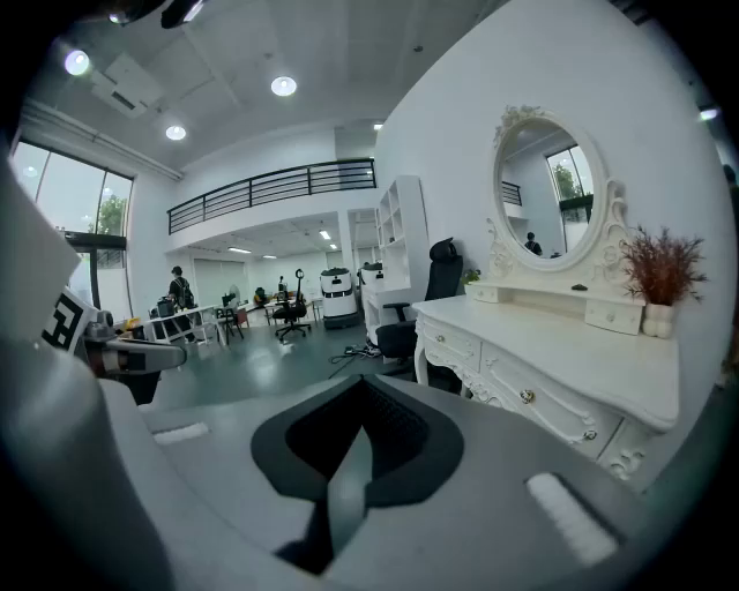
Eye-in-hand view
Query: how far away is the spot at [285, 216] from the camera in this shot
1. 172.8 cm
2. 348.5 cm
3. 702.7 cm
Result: 2.
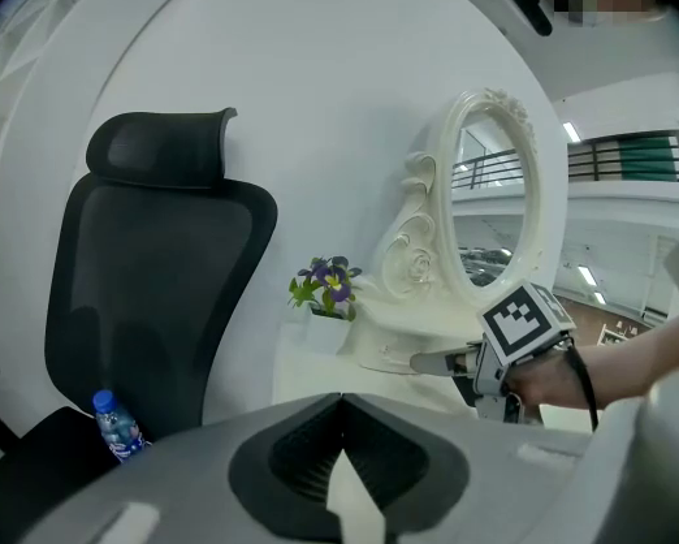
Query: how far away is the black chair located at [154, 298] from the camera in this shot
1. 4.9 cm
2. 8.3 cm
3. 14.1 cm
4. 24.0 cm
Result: 4.
